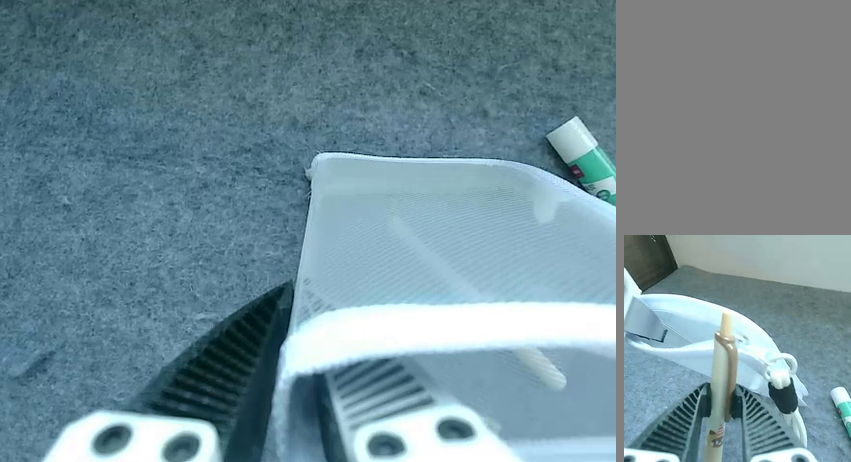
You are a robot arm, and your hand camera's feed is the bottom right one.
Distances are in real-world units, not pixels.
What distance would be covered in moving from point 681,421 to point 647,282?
0.725 metres

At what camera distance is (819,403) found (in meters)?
0.293

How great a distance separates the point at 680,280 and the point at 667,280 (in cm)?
5.0

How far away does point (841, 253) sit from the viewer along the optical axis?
1.368 ft

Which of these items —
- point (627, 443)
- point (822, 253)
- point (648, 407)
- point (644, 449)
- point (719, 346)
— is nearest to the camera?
point (644, 449)

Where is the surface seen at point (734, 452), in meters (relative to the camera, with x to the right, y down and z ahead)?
(-0.003, 0.131, 0.268)

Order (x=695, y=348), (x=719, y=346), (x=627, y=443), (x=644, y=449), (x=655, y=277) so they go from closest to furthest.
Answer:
(x=644, y=449), (x=719, y=346), (x=695, y=348), (x=627, y=443), (x=655, y=277)

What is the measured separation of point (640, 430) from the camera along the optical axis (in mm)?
316

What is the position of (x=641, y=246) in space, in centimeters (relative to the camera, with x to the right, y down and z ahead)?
(-29.6, -31.5, 65.7)

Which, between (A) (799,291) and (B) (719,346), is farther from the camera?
(A) (799,291)

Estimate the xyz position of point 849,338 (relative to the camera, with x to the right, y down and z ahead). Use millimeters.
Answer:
(189, -16, 366)

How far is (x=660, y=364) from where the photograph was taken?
0.413 m

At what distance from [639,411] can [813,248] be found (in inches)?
17.71

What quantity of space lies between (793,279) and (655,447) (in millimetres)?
512

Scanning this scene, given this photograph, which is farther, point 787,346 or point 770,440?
point 787,346

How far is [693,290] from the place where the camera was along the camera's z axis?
616 mm

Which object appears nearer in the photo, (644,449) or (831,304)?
(644,449)

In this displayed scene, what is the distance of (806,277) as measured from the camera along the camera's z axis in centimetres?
49.3

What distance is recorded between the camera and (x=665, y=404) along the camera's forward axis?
340 mm

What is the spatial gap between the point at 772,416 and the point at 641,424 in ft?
0.947

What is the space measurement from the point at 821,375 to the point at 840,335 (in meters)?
0.098

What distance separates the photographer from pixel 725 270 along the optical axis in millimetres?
637

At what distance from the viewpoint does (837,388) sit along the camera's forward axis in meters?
0.282
